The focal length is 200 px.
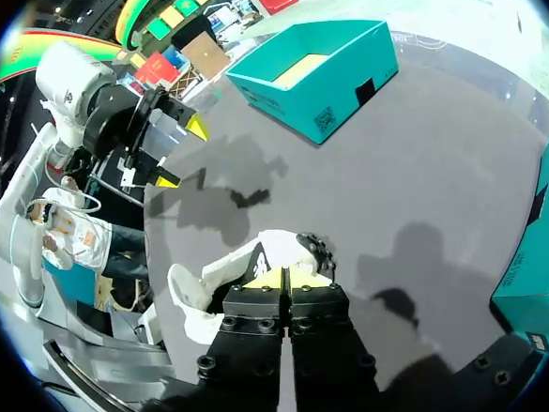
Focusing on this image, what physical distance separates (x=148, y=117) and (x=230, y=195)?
0.262 m

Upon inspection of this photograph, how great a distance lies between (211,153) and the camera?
1.923ft

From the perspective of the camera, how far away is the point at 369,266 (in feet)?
0.785

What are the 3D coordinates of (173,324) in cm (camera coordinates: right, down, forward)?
(-25.7, 29.9, 38.9)

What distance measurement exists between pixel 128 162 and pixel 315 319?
31.5 cm

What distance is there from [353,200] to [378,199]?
0.040m

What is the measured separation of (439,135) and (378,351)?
347mm

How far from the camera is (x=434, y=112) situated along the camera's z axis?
250mm

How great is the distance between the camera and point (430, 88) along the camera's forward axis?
266 mm

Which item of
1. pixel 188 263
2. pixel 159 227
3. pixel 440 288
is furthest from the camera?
pixel 159 227

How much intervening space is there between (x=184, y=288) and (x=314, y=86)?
13.72 inches

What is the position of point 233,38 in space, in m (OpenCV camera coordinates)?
(-1.472, -5.473, 4.719)

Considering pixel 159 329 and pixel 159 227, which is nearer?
pixel 159 227

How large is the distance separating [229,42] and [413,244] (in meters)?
7.195

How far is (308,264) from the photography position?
0.197 m

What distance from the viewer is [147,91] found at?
180mm

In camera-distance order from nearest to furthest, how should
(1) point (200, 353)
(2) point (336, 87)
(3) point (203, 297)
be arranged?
1. (3) point (203, 297)
2. (2) point (336, 87)
3. (1) point (200, 353)

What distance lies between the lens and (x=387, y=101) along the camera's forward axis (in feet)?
1.040

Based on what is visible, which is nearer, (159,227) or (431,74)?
(431,74)

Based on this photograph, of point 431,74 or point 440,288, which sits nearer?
point 440,288

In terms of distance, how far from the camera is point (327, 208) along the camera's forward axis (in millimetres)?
308

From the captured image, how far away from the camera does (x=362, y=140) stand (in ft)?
1.046

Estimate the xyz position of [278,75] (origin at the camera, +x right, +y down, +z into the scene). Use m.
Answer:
(0.007, -0.439, 0.569)
